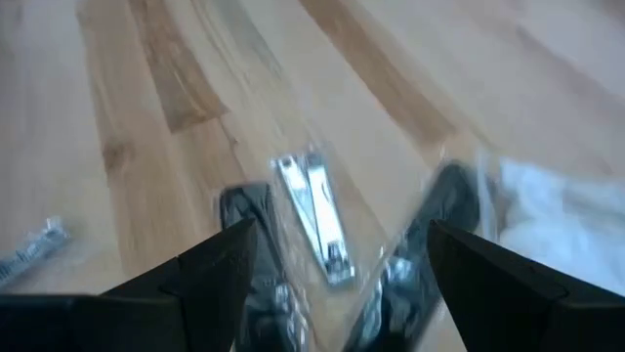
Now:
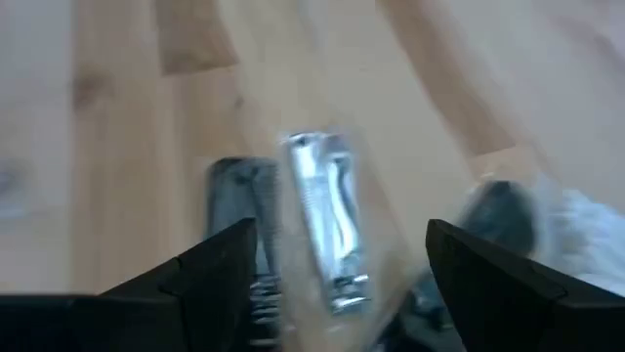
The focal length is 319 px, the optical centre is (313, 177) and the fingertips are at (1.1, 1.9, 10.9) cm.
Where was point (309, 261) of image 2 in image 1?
[306, 251]
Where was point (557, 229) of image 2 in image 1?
[495, 192]
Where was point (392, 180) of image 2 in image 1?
[362, 180]
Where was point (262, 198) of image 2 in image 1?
[263, 213]
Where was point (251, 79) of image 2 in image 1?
[239, 122]
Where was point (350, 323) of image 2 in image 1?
[344, 294]
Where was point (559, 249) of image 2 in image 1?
[498, 211]
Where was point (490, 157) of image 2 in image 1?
[436, 143]
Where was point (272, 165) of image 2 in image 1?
[266, 186]
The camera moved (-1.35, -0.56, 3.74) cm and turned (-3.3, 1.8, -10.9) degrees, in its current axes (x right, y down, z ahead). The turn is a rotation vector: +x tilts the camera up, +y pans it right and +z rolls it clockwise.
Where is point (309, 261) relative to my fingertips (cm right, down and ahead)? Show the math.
In image 1: (306, 251)
Lens distortion: small
Without the rotation = (306, 251) rotated by (3.3, -1.8, 10.9) degrees = (284, 229)
Disparity in y = 229 - 261 = -32 px
Pixels from centre = 229 - 177 = 52 px
Depth = (focal length * move down - pixels from centre * move ahead) / disparity = (319 * (-0.56) - 52 * 3.74) / (-32) = (-178.64 - 194.48) / (-32) = -373.12 / (-32) = 11.7 cm
Right of the camera = (x - centre x) * depth / focal length = (309 - 313) * 11.7 / 319 = -0.1 cm
Down from the camera = (y - centre y) * depth / focal length = (261 - 177) * 11.7 / 319 = 3.1 cm
From the fingertips = (right, down, depth) - fingertips = (-0.1, 3.1, 11.7) - (1.1, 1.9, 10.9) = (-1.2, 1.2, 0.8) cm
Between the fingers? maybe
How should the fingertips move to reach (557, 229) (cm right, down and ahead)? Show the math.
In image 1: (495, 192)
Lens distortion: small
Without the rotation = (495, 192) rotated by (3.3, -1.8, 10.9) degrees = (477, 206)
Disparity in x = 477 - 557 = -80 px
Pixels from centre = 477 - 313 = 164 px
Depth = (focal length * move right - pixels from centre * move ahead) / disparity = (319 * (-1.35) - 164 * 3.74) / (-80) = (-430.65 - 613.36) / (-80) = -1044.01 / (-80) = 13.1 cm
Right of the camera ~ 10.2 cm
Down from the camera ~ 2.1 cm
From the fingertips = (right, down, depth) - fingertips = (10.2, 2.1, 13.1) - (1.1, 1.9, 10.9) = (9.1, 0.2, 2.2) cm
Between the fingers? no
